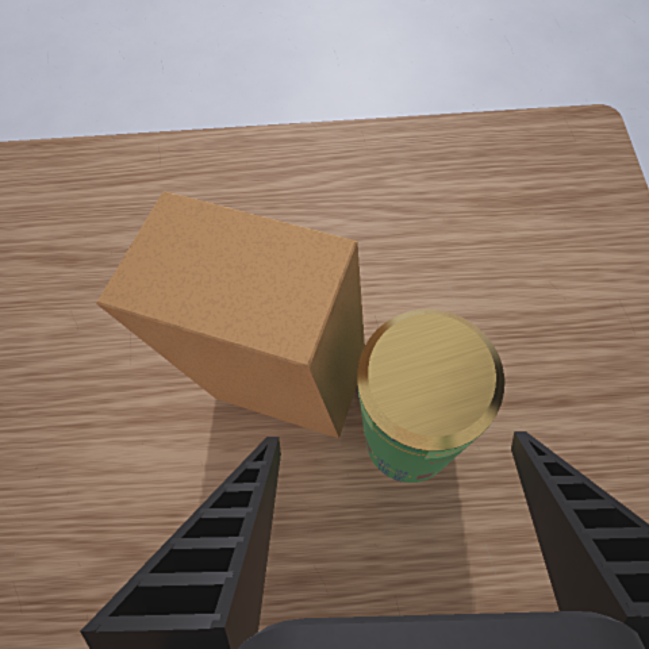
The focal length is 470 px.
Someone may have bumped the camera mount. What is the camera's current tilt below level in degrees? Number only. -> 66
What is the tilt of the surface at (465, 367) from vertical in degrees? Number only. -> 90
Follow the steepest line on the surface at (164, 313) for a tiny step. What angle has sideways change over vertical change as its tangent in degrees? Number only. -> 89
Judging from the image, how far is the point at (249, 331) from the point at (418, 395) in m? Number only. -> 0.06
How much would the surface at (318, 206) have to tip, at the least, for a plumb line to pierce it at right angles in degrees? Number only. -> 0
